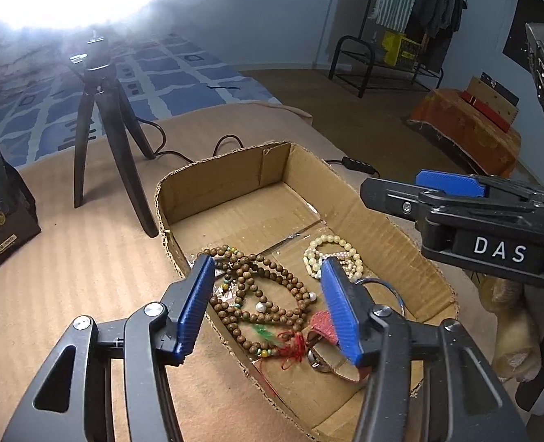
Question: Quick one: depth of the point at <188, 6>? Measure in centimetres. Reply in plain English.
Answer: The point at <188, 6> sits about 97 cm away.

Question: From this vantage point, how far off is the point at <140, 217>? Measure in centimetres. Reply in plain English.
Answer: Approximately 24 cm.

Question: Where along the depth axis is the point at <416, 313>, counting from the camera? Measure in centimetres. Reply in plain English.
Answer: Approximately 22 cm.

Question: What's the distance to the point at <231, 287> from the camera position? Measure in centimetres. Reply in plain English.
Answer: I'd estimate 22 cm.

Question: How much further from the camera does the point at <263, 60> appear to be than the point at <158, 196>? Measure in centimetres. Reply in plain English.
Answer: I'd say 131 cm.

